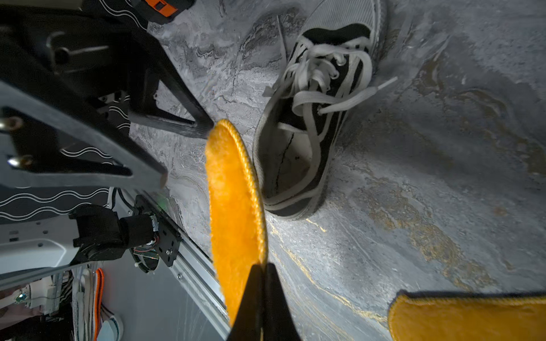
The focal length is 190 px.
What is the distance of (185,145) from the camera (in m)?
0.391

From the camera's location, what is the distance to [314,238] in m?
0.238

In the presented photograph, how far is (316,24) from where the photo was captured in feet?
0.698

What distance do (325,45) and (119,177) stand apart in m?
0.191

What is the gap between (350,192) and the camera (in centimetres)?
21.7

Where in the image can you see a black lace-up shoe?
(306, 132)

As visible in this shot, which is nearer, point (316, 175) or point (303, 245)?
point (316, 175)

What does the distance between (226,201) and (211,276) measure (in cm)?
25.9

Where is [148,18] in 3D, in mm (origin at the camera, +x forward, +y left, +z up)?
(415, 253, 301)

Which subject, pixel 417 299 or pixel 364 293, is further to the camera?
pixel 364 293

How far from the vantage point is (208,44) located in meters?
0.359

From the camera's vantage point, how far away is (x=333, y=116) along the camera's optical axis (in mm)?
167

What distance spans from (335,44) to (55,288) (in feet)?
3.501

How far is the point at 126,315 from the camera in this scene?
0.504 metres

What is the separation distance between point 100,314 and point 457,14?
0.988 metres

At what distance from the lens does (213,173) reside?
0.517ft

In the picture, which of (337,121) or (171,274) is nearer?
(337,121)

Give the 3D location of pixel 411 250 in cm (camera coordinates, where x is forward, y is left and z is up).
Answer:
(18.6, -14.3, -7.7)
